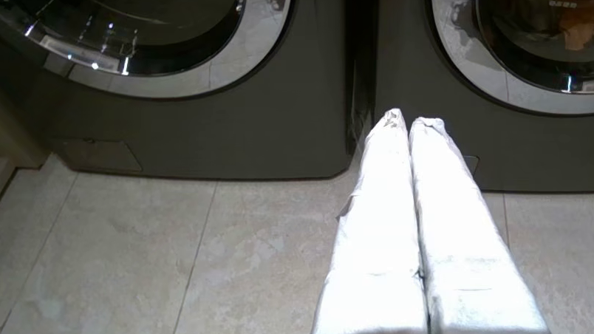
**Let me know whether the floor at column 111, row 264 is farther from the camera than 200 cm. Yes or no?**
no

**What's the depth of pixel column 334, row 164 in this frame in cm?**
The depth is 106.9 cm.

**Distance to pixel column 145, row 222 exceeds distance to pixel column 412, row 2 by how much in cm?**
Around 43.1 cm deeper.

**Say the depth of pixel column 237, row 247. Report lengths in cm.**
Looks like 105.4 cm.

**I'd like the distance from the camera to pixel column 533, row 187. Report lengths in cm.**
Pixel column 533, row 187 sits about 100.8 cm away.

